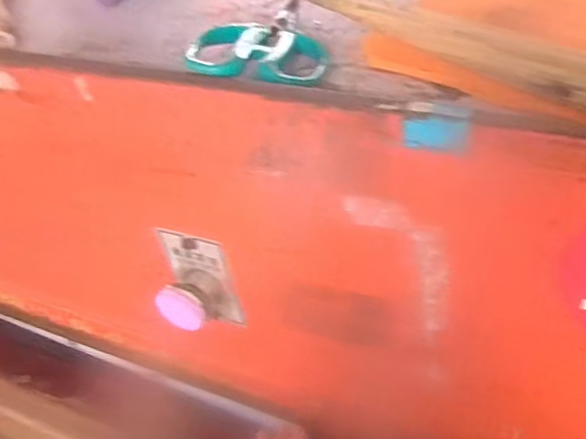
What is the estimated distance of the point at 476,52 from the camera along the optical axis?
338 mm

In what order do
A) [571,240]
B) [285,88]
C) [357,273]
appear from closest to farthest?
[571,240] < [285,88] < [357,273]

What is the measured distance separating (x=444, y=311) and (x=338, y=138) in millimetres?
124

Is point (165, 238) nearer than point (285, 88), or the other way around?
point (285, 88)

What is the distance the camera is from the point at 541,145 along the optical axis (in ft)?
0.856

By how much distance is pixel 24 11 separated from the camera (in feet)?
1.805

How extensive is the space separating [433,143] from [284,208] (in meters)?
0.110

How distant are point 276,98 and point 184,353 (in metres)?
0.333

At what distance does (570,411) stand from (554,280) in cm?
13.1

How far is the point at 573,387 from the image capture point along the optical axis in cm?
35.5

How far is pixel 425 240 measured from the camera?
326mm

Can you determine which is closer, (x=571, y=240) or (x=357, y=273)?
(x=571, y=240)

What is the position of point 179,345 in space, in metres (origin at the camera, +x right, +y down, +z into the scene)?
(-0.109, 0.126, 0.573)

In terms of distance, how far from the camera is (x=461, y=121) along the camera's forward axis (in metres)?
0.277

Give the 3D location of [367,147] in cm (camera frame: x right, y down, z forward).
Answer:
(3.9, -3.4, 30.9)

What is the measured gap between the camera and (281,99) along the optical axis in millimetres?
321

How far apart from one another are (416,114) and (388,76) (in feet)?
0.325

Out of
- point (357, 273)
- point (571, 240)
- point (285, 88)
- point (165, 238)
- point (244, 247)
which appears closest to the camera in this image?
point (571, 240)

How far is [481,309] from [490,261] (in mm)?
40

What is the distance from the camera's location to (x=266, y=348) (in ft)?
1.750

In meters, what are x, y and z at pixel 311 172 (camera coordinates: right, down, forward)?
(0.012, -0.024, 0.339)

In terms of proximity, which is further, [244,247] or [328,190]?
[244,247]

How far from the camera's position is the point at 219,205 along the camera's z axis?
1.307ft
